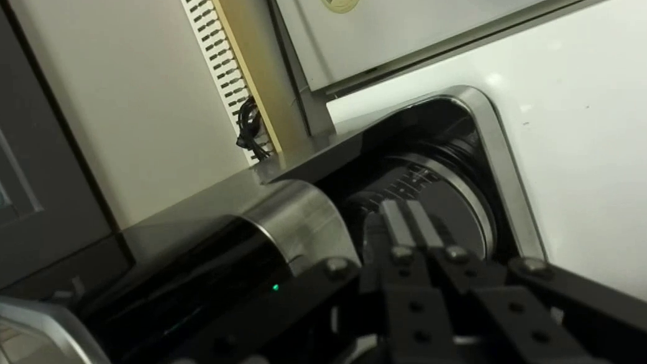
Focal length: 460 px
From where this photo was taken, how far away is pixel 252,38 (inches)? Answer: 23.9in, roughly.
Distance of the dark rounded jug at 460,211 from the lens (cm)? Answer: Roughly 37.6cm from the viewpoint.
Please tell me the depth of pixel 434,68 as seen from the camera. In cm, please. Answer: Its depth is about 43.0cm.
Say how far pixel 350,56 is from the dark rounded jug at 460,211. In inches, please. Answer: It's about 13.6in.
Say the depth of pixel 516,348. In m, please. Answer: The depth is 0.087m.
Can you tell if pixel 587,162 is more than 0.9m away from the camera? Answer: No.
